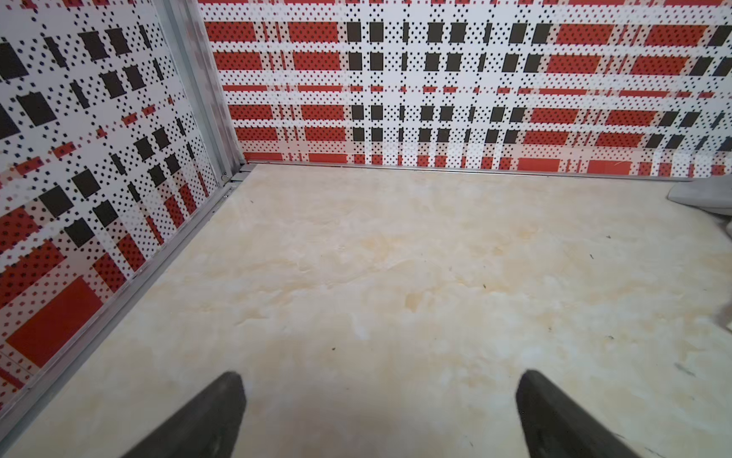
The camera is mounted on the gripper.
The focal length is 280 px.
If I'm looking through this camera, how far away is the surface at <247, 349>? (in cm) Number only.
23.1
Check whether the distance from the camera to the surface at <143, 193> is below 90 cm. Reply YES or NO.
YES
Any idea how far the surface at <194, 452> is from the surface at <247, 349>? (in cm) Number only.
16.7
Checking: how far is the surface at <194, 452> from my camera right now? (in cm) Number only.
7.5
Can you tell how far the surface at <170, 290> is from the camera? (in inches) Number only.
11.1
